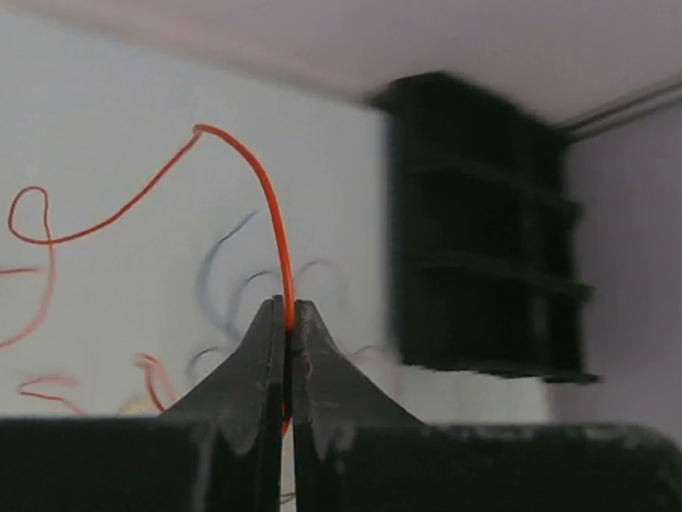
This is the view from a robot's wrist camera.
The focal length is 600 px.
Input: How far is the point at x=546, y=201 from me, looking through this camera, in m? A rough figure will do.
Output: about 0.83 metres
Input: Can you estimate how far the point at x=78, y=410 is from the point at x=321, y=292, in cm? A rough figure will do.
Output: about 28 centimetres
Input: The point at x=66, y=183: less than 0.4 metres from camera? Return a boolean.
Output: false
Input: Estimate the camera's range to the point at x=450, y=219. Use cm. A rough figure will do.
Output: about 77 centimetres
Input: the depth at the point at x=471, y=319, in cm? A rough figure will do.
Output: about 79 centimetres
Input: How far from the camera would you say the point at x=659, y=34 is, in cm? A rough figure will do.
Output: about 71 centimetres
